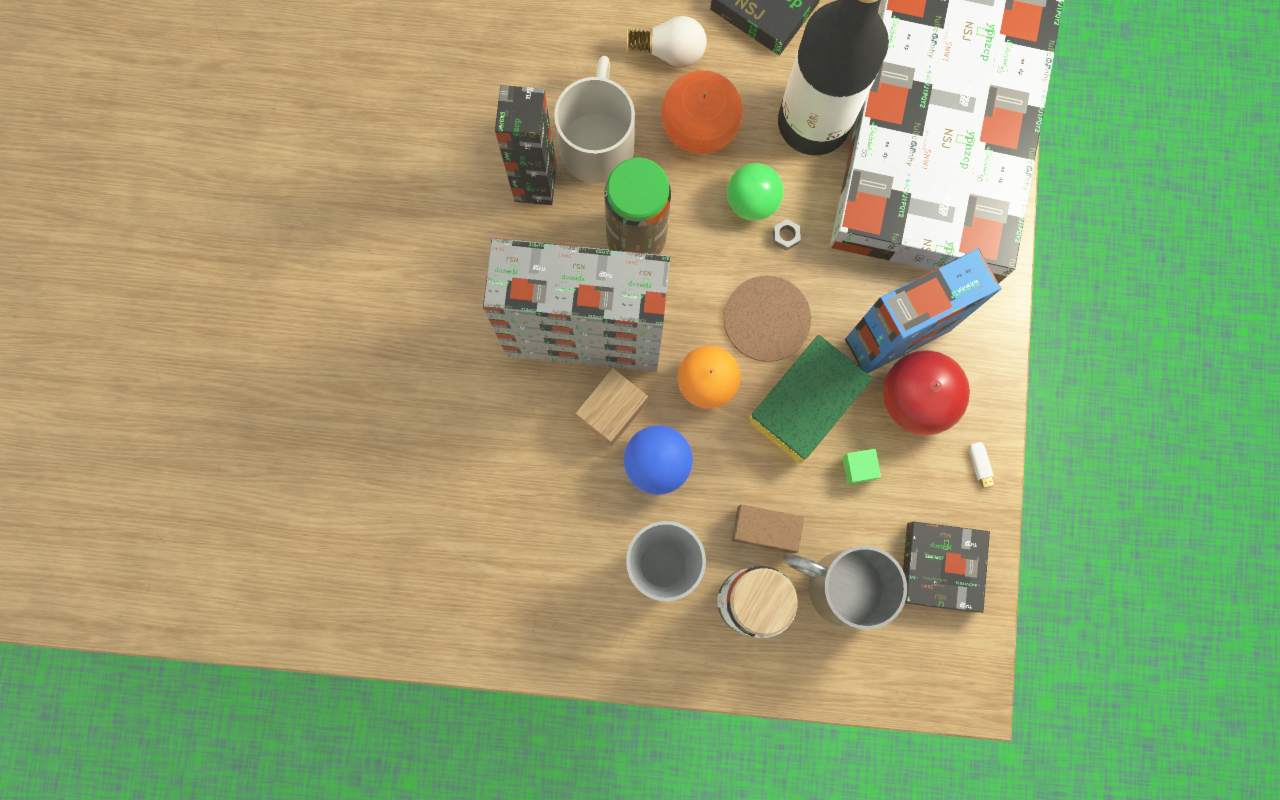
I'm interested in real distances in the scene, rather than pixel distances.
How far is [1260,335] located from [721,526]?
1.376m

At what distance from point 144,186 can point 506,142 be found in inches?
16.56

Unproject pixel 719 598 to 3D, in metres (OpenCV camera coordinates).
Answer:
(0.075, 0.188, 1.165)

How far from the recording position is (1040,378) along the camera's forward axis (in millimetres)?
2112

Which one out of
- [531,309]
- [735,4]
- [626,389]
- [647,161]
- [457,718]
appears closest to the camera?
[531,309]

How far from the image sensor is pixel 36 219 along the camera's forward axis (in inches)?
49.14

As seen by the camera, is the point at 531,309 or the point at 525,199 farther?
the point at 525,199

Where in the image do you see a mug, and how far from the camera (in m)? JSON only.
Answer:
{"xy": [595, 126], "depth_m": 1.267}

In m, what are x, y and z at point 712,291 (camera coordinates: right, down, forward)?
(0.073, -0.110, 1.244)

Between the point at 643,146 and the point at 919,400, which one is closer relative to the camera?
the point at 919,400

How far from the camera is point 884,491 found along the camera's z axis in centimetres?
121.4

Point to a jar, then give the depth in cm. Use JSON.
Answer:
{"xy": [757, 602], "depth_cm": 106.1}

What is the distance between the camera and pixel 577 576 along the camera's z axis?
1197mm

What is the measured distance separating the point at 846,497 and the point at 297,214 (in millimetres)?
623

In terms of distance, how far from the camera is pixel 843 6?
1.022 meters

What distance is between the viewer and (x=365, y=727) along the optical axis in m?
2.006

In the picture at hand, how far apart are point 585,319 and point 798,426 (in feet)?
0.876

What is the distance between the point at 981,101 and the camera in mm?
1219

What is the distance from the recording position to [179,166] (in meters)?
1.259
